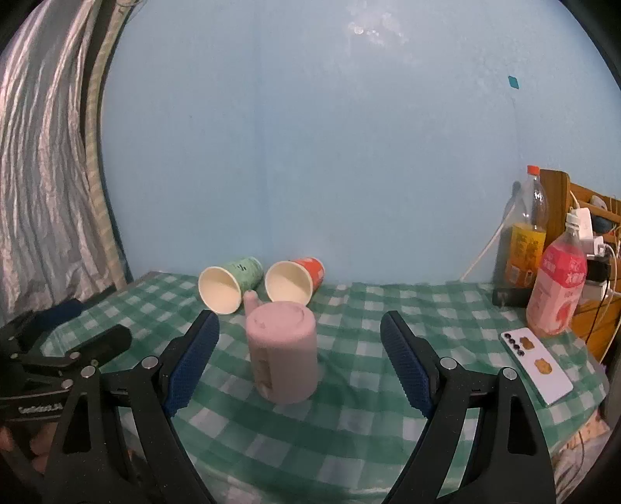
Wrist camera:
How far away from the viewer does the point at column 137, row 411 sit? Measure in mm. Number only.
46
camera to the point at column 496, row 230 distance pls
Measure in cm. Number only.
38.3
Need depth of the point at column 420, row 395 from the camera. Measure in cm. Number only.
6.4
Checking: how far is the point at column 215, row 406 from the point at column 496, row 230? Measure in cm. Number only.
57.8
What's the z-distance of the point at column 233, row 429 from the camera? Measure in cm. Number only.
18.3
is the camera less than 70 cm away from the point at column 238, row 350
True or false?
true
